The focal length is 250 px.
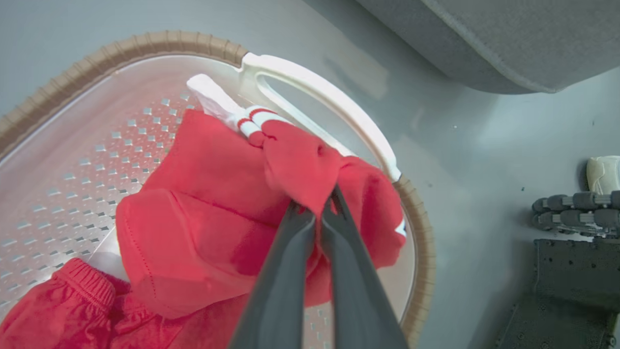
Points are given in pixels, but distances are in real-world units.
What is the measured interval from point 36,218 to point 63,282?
0.06 m

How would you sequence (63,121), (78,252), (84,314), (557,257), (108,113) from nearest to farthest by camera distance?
(63,121), (108,113), (84,314), (78,252), (557,257)

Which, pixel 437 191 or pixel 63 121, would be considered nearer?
pixel 63 121

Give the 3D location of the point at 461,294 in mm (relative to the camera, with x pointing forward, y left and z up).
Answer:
(329, -203, -161)

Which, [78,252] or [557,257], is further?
[557,257]

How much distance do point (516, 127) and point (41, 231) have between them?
0.60 meters

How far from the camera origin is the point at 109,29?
0.26 metres

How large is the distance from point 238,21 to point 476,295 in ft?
1.57

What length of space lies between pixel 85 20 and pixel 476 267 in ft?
1.86

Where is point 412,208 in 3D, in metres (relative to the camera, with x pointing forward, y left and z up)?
(0.157, -0.065, -0.021)

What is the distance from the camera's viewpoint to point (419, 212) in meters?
0.16

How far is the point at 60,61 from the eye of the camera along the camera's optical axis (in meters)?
0.24

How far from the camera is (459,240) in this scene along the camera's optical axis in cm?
34.2

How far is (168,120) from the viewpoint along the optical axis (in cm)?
18.7

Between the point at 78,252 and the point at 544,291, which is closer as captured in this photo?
the point at 78,252

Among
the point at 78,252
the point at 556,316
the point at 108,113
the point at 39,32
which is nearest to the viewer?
the point at 108,113

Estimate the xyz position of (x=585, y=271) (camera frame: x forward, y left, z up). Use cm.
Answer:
(27.7, -32.7, -11.6)

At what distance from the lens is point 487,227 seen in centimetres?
36.1

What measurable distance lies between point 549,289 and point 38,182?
52.1 centimetres

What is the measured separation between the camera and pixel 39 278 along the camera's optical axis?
17.3 centimetres

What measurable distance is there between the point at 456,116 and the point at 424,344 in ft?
1.05

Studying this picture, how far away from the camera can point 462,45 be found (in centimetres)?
24.2

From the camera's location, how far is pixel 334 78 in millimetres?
329
